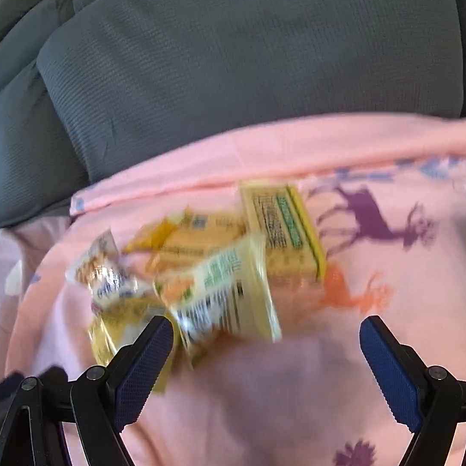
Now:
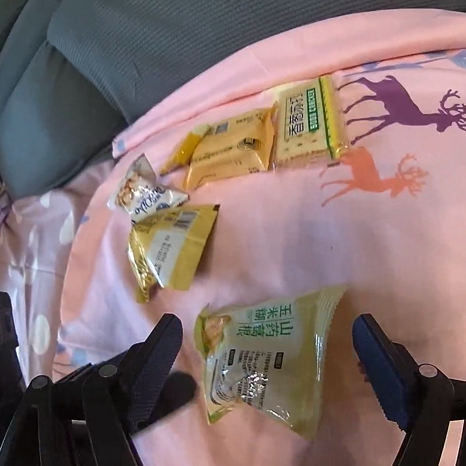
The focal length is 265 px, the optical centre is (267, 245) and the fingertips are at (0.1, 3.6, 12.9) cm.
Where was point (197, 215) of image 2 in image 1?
[166, 312]
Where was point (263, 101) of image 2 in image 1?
[235, 196]
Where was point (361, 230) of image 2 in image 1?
[332, 345]
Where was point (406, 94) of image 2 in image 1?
[377, 209]
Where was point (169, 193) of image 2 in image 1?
[134, 281]
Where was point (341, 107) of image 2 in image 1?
[314, 218]
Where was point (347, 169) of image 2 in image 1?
[319, 284]
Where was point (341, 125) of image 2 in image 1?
[316, 239]
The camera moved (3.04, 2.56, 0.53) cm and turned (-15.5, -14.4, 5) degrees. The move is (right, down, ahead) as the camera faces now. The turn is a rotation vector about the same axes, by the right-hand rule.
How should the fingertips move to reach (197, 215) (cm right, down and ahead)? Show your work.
Match in image 1: (166, 312)
Lens distortion: too large to triangulate
Estimated depth ≈ 20.5 cm
Right of the camera ≈ -5.6 cm
Down from the camera ≈ -2.4 cm
Offset = (right, down, depth) − fingertips = (-5.6, -2.4, 20.5) − (0.1, 3.6, 12.9) = (-5.7, -6.0, 7.6) cm
Between the fingers? no
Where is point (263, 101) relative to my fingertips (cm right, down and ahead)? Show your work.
Match in image 1: (235, 196)
Lens distortion: large, but it mostly cancels out here
With the camera's turn undone = (235, 196) rotated by (15.5, 14.4, -5) degrees = (295, 116)
Disparity in x = 295 − 263 = 32 px
Pixels from centre = 295 − 267 = 28 px
Depth = (focal length × move right − pixels from centre × move ahead) ÷ disparity = (265 × 3.04 − 28 × 0.53) ÷ 32 = (805.6 − 14.84) ÷ 32 = 790.76 ÷ 32 = 24.7 cm
Right of the camera ≈ -0.4 cm
Down from the camera ≈ -15.0 cm
Offset = (right, down, depth) − fingertips = (-0.4, -15.0, 24.7) − (0.1, 3.6, 12.9) = (-0.5, -18.6, 11.8) cm
Between the fingers? no
